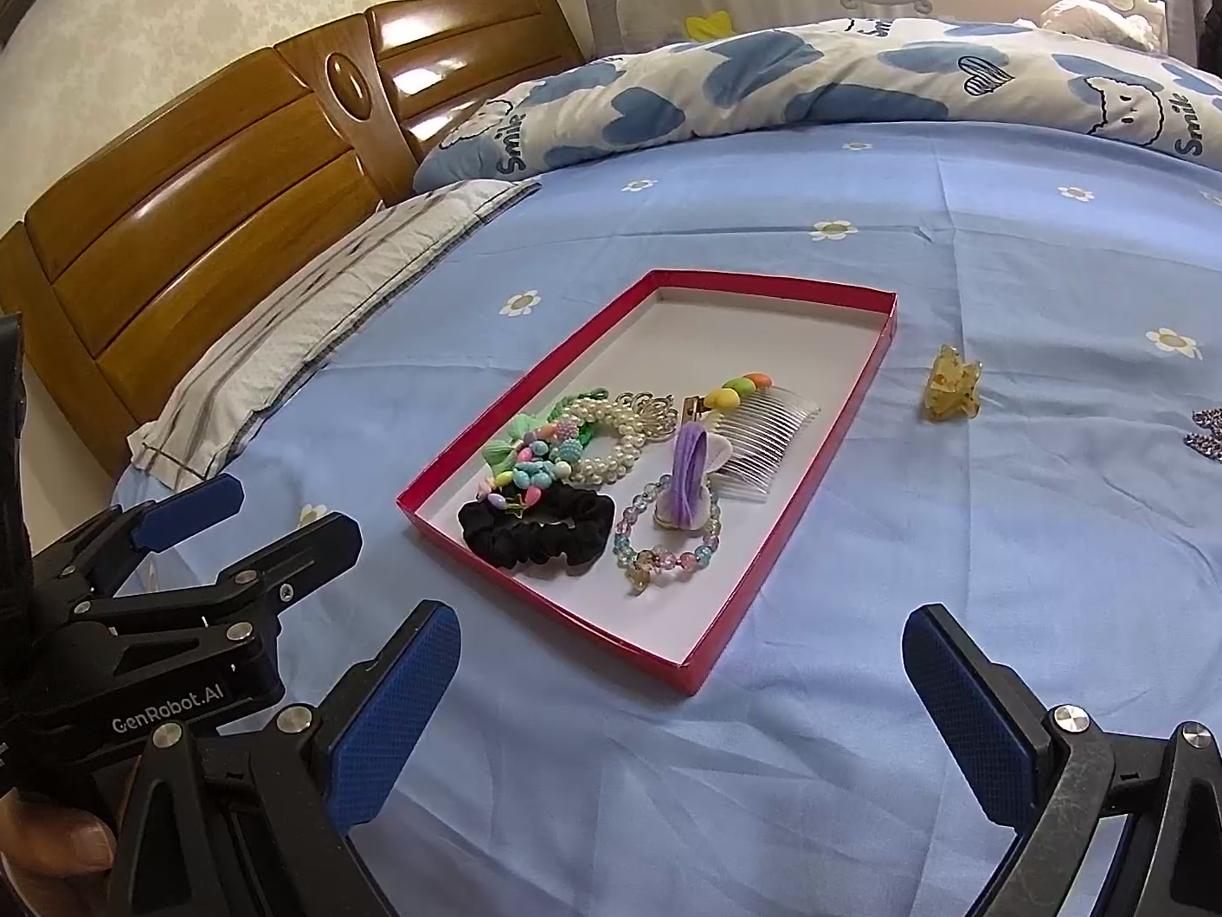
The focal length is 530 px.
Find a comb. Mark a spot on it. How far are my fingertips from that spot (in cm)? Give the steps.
Where the fingertips would meet: at (682, 598), depth ≈ 12.9 cm
Comb: at (769, 417), depth ≈ 29.9 cm
Ahead = object depth - fingertip depth = 29.9 - 12.9 = 17.0 cm
Right of the fingertips ≈ 5.1 cm
Down from the fingertips ≈ -5.6 cm
Straight-line distance = √(ahead² + right² + down²) = √(17.0² + 5.1² + (-5.6)²) = 18.6 cm
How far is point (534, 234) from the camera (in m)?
0.67
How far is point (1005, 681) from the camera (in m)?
0.07
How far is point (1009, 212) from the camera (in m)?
0.44
